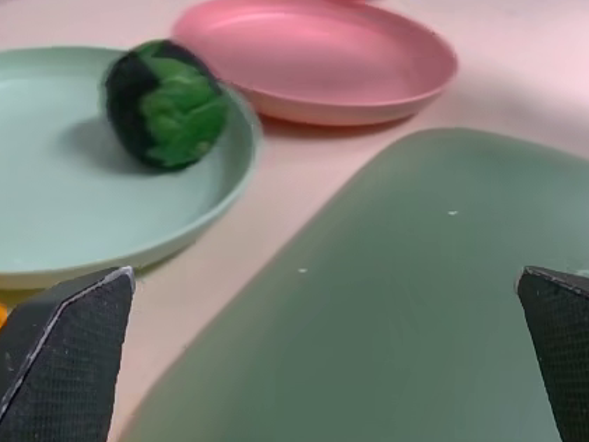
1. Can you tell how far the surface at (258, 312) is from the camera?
213 mm
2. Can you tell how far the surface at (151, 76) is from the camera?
250 mm
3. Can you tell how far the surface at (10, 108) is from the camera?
300 mm
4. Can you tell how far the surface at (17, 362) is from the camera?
63 mm
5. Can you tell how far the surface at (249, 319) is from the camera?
210 mm
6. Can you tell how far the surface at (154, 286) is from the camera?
219 mm
